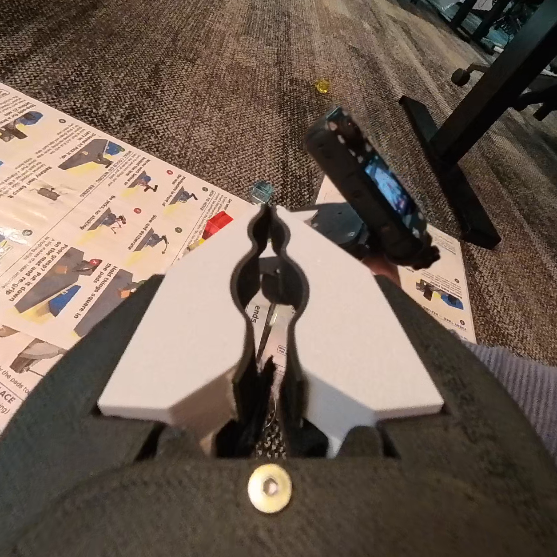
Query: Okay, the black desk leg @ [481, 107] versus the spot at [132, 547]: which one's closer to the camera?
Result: The spot at [132, 547] is in front.
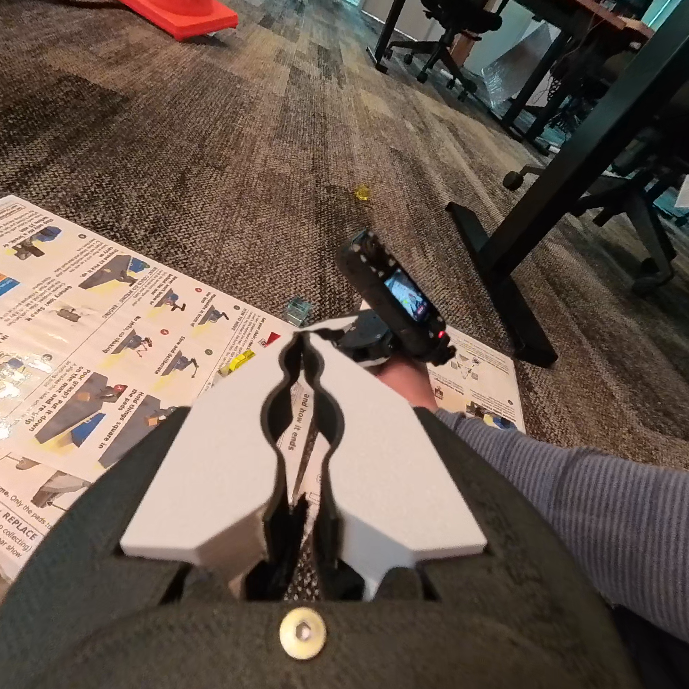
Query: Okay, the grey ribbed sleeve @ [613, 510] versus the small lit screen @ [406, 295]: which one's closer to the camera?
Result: The grey ribbed sleeve is in front.
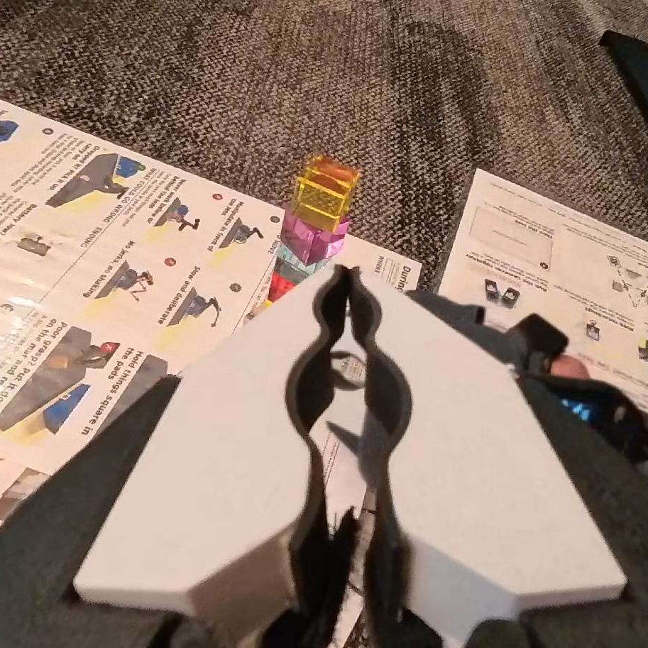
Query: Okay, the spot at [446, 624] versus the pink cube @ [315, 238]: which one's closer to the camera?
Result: The spot at [446, 624] is in front.
